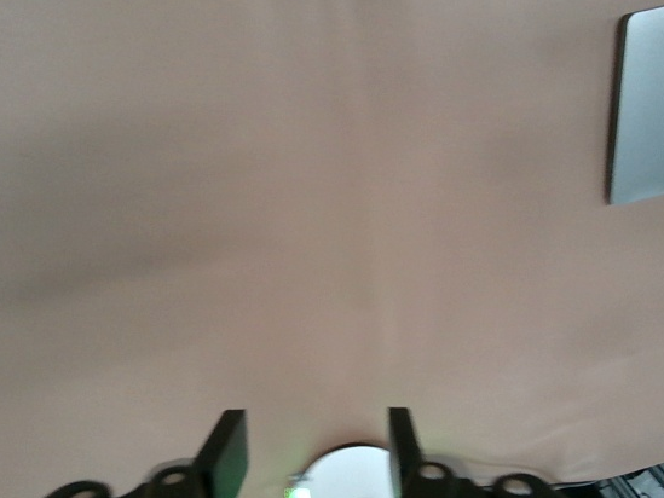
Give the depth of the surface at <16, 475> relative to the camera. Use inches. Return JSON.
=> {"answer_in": 24.0}
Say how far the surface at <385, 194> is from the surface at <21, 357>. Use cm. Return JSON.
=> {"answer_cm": 44.6}
